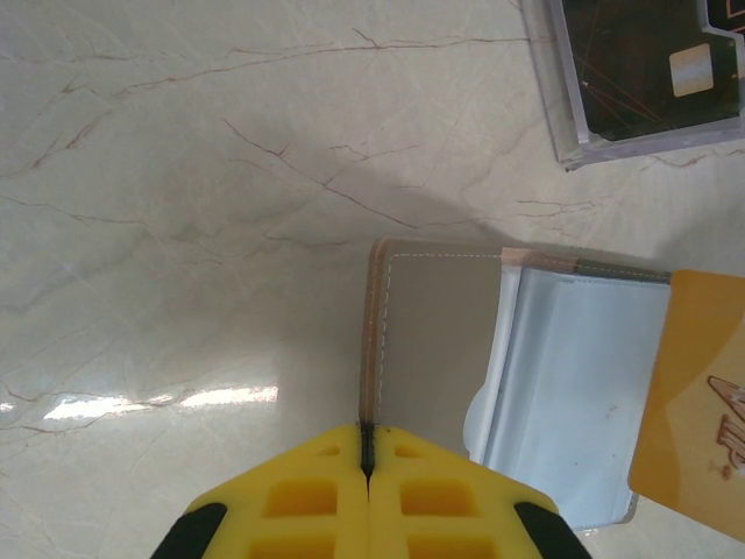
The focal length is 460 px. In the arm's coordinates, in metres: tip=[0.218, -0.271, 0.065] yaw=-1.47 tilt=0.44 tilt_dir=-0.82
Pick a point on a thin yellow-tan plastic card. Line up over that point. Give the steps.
Thin yellow-tan plastic card: pixel (700, 390)
Spot straight below the gripper: (312, 369)
Gap right in the picture: about 0.122 m
Gap up in the picture: about -0.012 m
Picture right, in the arm's axes = (cos(yaw), sin(yaw)) = (cos(-1.47), sin(-1.47)) = (0.101, -0.995)
Picture up, in the arm's axes = (-sin(yaw), cos(yaw)) = (0.995, 0.101)
Move = gap right * picture right + gap up * picture up = 0.122 * (0.101, -0.995) + (-0.012) * (0.995, 0.101) = (0.000, -0.123) m
Goal = tip + move = (0.218, -0.271) + (0.000, -0.123) = (0.218, -0.394) m
Length of the move = sqrt(0.000^2 + (-0.123)^2) = 0.123 m
Already lined up (within 0.02 m)? 0.123 >= 0.02, so no
